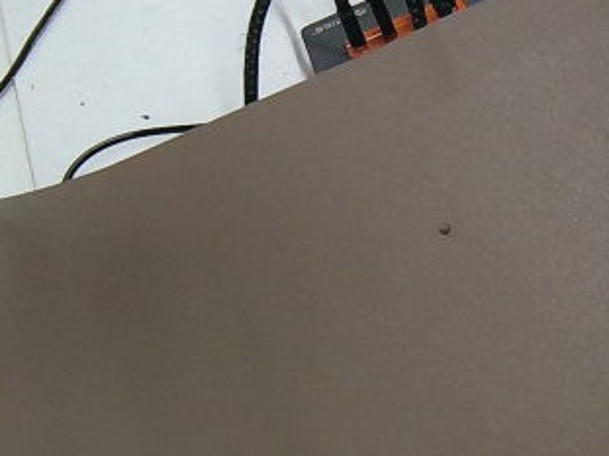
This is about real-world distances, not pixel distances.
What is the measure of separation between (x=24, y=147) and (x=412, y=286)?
298 mm

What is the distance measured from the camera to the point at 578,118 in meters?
0.285

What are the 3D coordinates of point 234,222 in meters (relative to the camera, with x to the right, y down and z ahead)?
(-0.023, -0.002, 0.306)

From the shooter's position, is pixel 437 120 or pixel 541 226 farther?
pixel 437 120

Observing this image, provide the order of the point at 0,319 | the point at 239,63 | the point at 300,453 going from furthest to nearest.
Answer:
the point at 239,63, the point at 0,319, the point at 300,453

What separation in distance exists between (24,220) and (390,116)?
13.1cm

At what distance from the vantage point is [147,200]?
0.321m

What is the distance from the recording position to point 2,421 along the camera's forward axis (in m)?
0.295

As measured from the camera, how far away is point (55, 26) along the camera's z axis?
546 mm

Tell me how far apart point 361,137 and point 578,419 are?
0.121 m

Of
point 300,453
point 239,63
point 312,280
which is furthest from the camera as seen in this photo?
point 239,63

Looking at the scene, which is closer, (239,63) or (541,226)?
(541,226)

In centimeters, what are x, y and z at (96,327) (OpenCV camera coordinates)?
(-6.6, 3.3, 30.2)

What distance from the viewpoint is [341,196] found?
298 mm

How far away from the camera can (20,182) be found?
494 mm

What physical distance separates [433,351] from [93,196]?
0.137 meters

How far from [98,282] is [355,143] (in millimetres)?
96

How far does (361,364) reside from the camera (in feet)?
0.874

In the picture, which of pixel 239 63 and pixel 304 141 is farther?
pixel 239 63

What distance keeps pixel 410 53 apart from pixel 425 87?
0.053 feet

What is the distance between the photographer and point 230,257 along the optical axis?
30.0 centimetres

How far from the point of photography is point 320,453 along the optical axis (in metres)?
0.257

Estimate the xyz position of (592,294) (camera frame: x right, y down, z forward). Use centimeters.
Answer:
(8.3, 1.9, 25.4)
